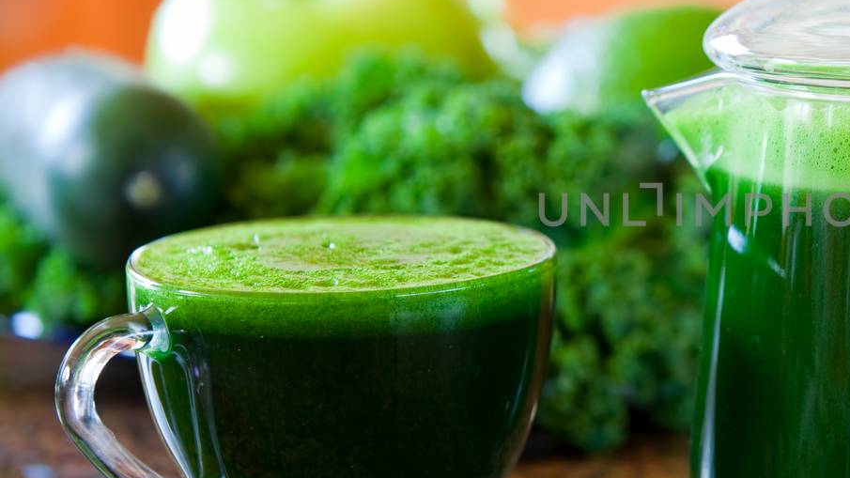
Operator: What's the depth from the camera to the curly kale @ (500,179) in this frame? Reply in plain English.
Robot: The picture puts the curly kale @ (500,179) at a depth of 0.723 metres.
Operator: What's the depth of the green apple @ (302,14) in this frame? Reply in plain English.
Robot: The picture puts the green apple @ (302,14) at a depth of 0.838 metres.
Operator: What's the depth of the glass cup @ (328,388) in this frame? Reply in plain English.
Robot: The picture puts the glass cup @ (328,388) at a depth of 0.579 metres.
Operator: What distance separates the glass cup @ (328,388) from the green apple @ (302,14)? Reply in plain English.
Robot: From the glass cup @ (328,388) to the green apple @ (302,14) it is 0.281 metres.
